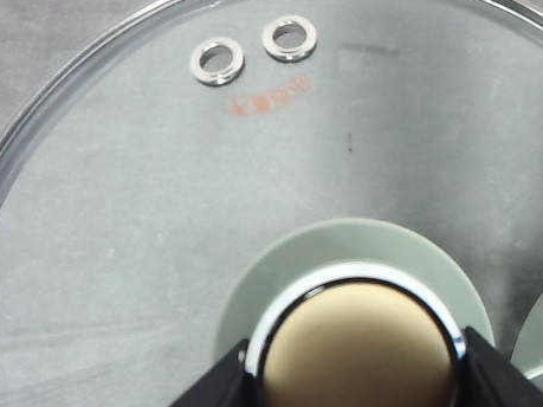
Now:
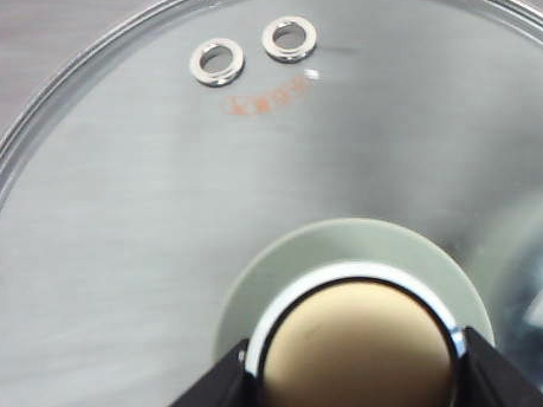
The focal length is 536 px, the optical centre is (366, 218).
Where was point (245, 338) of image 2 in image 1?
on the gripper
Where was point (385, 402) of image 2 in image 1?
moved
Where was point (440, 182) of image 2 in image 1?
[522, 215]
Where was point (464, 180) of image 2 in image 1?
out of view
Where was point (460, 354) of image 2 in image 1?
on the gripper
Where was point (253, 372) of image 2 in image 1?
on the gripper
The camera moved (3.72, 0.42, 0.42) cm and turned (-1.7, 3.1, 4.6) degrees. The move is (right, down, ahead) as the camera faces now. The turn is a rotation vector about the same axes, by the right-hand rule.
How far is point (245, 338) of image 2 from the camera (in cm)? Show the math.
Same point in image 1: it moves with the camera, so can't triangulate
Depth by eye ≈ 12.1 cm
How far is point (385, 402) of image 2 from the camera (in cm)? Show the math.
Same point in image 1: it moved, so can't triangulate
Depth by eye ≈ 10.3 cm
